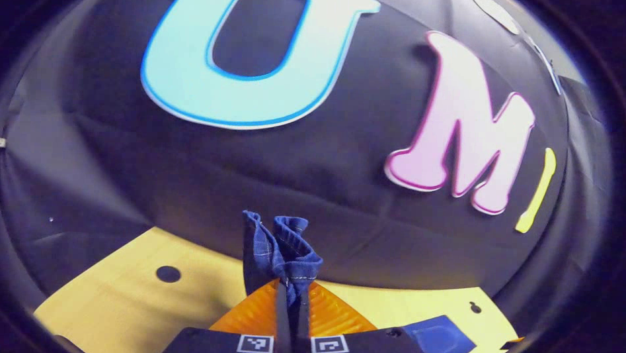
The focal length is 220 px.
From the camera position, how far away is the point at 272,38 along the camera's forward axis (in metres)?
0.218

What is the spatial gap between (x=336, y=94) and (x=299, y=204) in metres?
0.191

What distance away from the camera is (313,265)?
0.119 metres

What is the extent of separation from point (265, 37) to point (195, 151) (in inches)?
8.33

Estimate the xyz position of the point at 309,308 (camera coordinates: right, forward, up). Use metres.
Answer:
(0.000, 0.089, -0.076)

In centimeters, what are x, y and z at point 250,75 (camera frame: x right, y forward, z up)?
(-7.7, 23.7, 14.9)

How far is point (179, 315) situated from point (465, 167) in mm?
588

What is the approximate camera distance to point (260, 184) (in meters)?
0.307

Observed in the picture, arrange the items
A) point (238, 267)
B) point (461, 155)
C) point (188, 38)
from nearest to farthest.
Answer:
point (188, 38), point (461, 155), point (238, 267)

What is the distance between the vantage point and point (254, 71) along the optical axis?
0.771 feet

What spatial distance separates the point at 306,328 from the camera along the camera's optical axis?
0.070 meters

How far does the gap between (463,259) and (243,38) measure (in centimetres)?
69.7

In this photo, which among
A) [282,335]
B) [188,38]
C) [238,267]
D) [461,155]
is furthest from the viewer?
[238,267]

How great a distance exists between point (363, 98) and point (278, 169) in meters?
0.160

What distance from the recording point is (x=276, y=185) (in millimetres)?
307

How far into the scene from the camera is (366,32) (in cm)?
20.9

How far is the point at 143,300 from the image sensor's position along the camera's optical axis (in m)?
0.232

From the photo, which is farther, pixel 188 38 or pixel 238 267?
pixel 238 267

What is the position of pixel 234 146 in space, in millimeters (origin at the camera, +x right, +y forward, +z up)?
(-107, 273, 48)

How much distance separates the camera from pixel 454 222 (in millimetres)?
354

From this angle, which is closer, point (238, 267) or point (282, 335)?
point (282, 335)

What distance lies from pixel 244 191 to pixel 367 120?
0.713 feet

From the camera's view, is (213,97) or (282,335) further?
(213,97)
